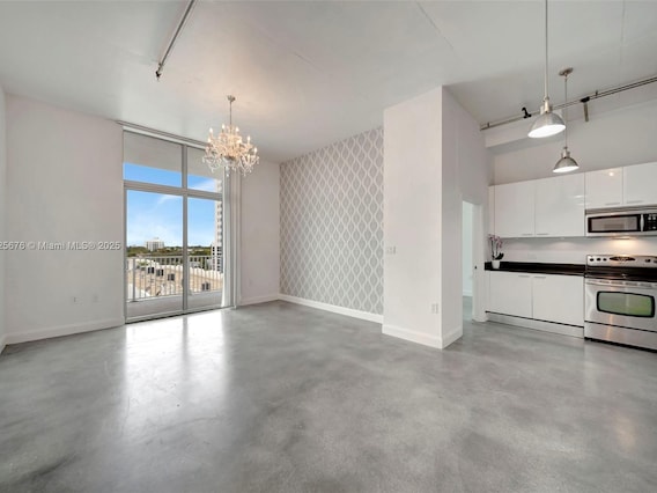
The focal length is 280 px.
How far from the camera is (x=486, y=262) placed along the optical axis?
15.3 feet

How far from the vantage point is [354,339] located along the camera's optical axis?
3838mm

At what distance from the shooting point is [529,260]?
467 cm

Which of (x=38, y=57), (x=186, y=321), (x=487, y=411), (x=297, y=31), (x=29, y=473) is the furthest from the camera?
(x=186, y=321)

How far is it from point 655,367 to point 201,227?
7.02 meters

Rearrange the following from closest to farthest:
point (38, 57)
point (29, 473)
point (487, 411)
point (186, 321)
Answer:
point (29, 473)
point (487, 411)
point (38, 57)
point (186, 321)

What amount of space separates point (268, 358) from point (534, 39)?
4306 millimetres

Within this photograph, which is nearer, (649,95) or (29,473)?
(29,473)

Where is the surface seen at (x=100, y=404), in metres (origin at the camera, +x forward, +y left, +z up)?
(2.40, 1.89, -1.31)

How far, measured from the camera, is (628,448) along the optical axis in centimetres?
168

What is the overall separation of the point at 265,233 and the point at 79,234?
320cm

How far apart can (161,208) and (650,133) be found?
25.7 ft

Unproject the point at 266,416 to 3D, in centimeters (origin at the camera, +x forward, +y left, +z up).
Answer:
(216, 47, -131)

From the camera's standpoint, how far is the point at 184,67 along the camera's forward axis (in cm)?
316

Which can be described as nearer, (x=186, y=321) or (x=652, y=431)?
(x=652, y=431)

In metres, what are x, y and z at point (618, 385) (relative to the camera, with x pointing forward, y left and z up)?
(2.42, -2.69, -1.29)

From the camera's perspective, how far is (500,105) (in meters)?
3.82

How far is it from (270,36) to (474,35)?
76.4 inches

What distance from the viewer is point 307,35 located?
8.63 feet

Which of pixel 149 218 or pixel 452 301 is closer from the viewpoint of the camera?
pixel 452 301

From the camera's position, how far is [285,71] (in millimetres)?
3180

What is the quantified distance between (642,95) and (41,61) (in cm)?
729

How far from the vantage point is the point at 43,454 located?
6.06 ft
